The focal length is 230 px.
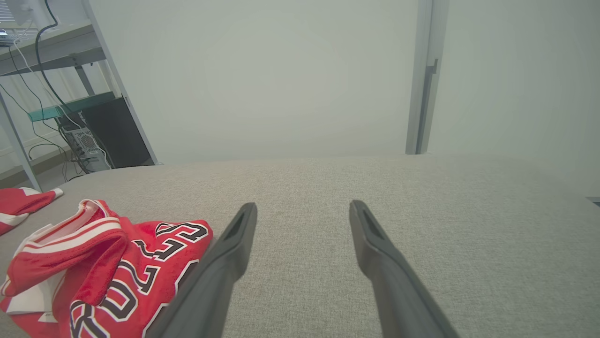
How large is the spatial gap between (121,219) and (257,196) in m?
0.17

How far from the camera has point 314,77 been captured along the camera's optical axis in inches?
26.76

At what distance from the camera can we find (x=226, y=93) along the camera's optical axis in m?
0.76

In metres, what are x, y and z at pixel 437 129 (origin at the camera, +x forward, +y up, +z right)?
(0.690, 0.177, 0.414)

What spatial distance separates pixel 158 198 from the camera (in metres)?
0.39

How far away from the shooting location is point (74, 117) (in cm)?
126.9

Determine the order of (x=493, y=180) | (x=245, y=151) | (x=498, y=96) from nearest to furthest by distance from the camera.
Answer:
1. (x=493, y=180)
2. (x=498, y=96)
3. (x=245, y=151)

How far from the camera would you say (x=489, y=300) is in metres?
0.18

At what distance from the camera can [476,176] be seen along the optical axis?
0.35m

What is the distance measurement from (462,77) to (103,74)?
306.8cm

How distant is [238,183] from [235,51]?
19.73 inches

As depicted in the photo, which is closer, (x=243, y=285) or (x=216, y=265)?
(x=216, y=265)

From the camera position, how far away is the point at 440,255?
22.6 cm

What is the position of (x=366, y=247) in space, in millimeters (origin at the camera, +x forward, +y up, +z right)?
(81, -21, 24)

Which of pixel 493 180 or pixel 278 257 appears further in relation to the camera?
pixel 493 180

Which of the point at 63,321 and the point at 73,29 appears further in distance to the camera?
the point at 73,29

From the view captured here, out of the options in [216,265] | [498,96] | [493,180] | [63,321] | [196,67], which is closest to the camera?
[216,265]

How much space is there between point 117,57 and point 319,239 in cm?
96.4

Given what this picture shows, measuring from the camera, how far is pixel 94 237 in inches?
8.13

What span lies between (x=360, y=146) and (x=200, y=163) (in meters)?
0.49

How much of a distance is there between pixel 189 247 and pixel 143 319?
7.1 centimetres

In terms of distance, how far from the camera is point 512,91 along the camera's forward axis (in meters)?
0.60

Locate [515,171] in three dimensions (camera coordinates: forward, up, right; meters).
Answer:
(0.357, 0.028, 0.343)
